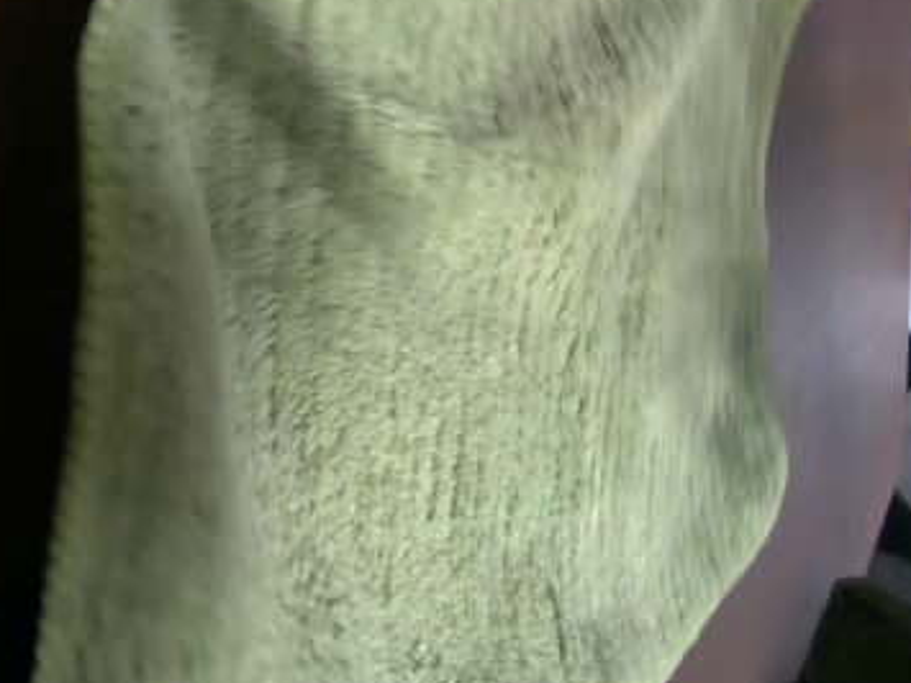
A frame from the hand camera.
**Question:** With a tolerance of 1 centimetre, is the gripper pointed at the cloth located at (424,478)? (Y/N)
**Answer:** N

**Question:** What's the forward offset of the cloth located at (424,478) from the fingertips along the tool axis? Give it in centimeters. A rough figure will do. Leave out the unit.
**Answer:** 6

